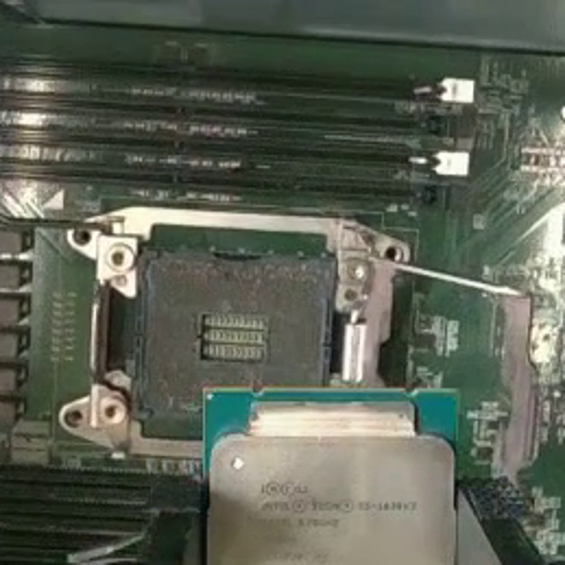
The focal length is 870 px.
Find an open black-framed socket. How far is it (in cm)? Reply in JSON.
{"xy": [234, 341], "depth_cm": 26.3}
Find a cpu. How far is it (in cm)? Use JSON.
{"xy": [328, 529], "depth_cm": 14.6}
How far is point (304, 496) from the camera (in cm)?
14.6
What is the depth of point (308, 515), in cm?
14.6
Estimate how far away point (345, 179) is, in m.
0.262
